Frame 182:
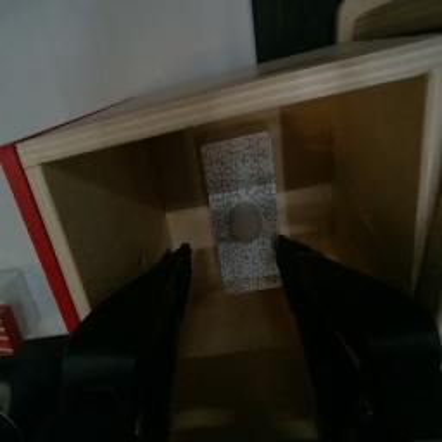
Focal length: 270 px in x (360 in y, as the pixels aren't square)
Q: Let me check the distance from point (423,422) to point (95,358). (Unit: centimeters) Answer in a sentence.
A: The Euclidean distance from point (423,422) to point (95,358) measures 8.1 centimetres.
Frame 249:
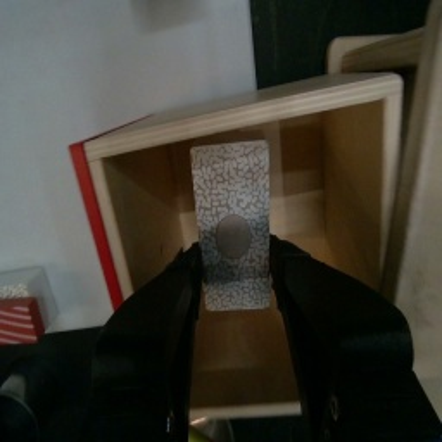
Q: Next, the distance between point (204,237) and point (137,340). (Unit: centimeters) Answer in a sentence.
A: Measured in 3D, the distance from point (204,237) to point (137,340) is 6.8 centimetres.
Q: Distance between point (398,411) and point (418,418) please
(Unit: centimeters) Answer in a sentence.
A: A straight line from point (398,411) to point (418,418) would be 0.4 centimetres long.
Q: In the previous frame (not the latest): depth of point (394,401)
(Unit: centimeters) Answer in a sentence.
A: From the look of it, point (394,401) is 6.6 centimetres from the camera.
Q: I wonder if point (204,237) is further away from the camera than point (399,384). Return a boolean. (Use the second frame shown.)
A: True
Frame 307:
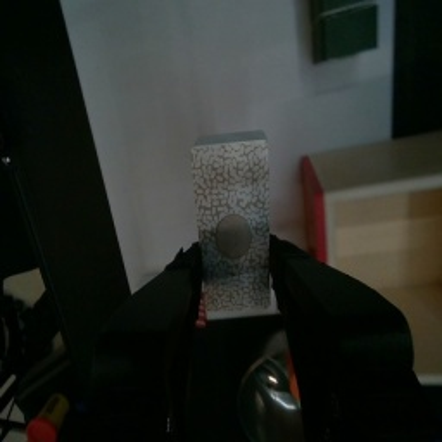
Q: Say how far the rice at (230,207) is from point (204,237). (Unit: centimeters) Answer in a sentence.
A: From the rice at (230,207) to point (204,237) it is 1.7 centimetres.
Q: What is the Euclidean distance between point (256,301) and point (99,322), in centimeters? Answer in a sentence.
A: From point (256,301) to point (99,322) it is 26.6 centimetres.
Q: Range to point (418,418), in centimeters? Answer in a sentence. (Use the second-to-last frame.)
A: The photo places point (418,418) at a depth of 6.3 centimetres.
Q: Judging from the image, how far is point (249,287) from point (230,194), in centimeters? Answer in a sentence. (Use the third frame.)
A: The segment joining point (249,287) and point (230,194) has a length of 3.8 centimetres.
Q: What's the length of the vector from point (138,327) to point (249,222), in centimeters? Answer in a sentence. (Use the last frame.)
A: The 3D distance between point (138,327) and point (249,222) comes to 6.8 centimetres.
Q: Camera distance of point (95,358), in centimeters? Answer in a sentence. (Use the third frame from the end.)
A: Along the camera's viewing axis, point (95,358) is 7.0 centimetres out.
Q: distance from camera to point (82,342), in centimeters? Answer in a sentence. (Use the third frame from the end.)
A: Point (82,342) lies at roughly 7.2 centimetres from the camera.
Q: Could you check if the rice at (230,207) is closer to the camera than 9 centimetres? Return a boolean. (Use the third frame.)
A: False
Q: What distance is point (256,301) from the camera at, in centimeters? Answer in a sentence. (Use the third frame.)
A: Point (256,301) lies at roughly 14.0 centimetres from the camera.
